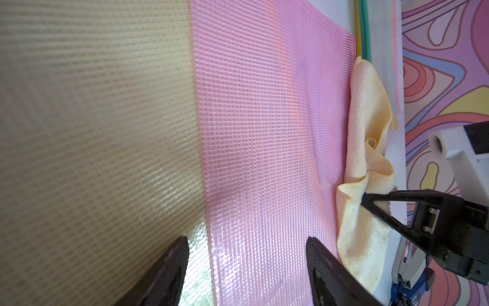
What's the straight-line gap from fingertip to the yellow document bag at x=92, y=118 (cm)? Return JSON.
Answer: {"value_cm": 9.3}
